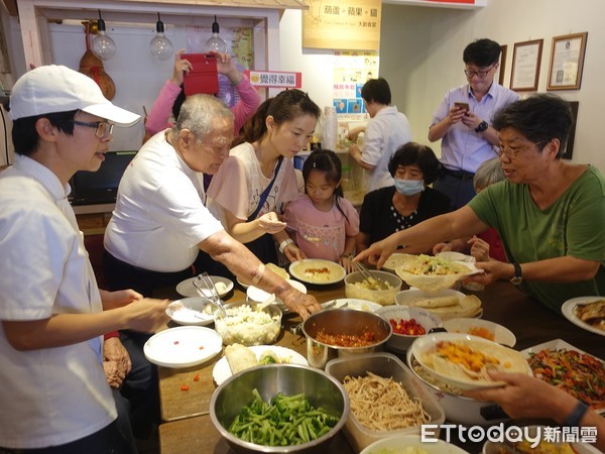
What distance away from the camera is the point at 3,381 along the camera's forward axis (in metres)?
1.25

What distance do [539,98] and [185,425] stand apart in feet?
5.87

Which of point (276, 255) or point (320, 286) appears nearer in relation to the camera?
point (320, 286)

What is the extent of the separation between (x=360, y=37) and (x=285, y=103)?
2416 mm

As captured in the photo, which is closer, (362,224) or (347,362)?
(347,362)

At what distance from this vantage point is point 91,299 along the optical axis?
4.66 feet

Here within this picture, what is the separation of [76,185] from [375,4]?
10.8 feet

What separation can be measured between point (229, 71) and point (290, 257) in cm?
158

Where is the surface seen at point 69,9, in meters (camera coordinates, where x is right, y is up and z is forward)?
(-1.78, 1.66, 3.32)

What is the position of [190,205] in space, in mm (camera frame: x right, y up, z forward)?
(-467, 90, 1805)

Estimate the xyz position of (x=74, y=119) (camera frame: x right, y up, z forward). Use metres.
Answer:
(-0.69, 0.32, 1.30)

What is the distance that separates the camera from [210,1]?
3.19m

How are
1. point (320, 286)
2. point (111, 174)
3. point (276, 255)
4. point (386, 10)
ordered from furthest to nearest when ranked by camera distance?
point (386, 10), point (111, 174), point (276, 255), point (320, 286)

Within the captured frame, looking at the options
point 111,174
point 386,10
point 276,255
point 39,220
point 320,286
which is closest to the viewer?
point 39,220

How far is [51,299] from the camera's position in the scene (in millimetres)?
1192

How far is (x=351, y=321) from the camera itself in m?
1.57

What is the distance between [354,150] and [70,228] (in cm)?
341

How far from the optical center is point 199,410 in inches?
50.2

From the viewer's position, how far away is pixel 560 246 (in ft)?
6.10

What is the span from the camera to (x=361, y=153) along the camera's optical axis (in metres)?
4.20

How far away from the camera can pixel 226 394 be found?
115 cm

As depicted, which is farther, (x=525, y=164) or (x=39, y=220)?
(x=525, y=164)

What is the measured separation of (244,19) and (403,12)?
11.3 feet
